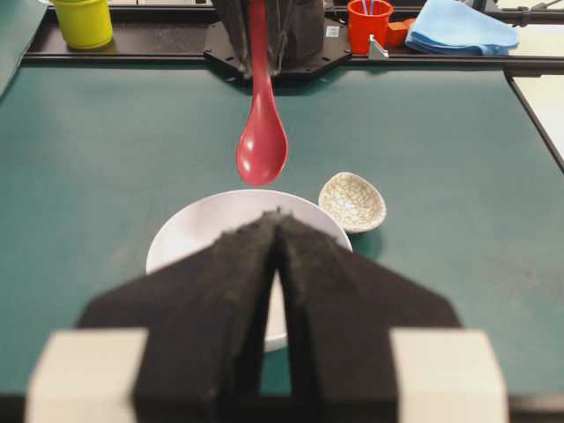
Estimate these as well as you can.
**Tell me if the point at (318, 212) is farther away than the yellow cup located at (85, 22). Answer in JSON.**
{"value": false}

**does the camera sit more than 30 centimetres from the point at (49, 135)
Answer in JSON.**
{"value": true}

**For this image, determine the depth of the bowl located at (189, 231). Give it in centimeters. Answer in JSON.**
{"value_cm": 47.1}

**How far does the blue cloth located at (463, 27) lie from the point of view of this shot, in centimeters? Answer in JSON.**
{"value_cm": 80.5}

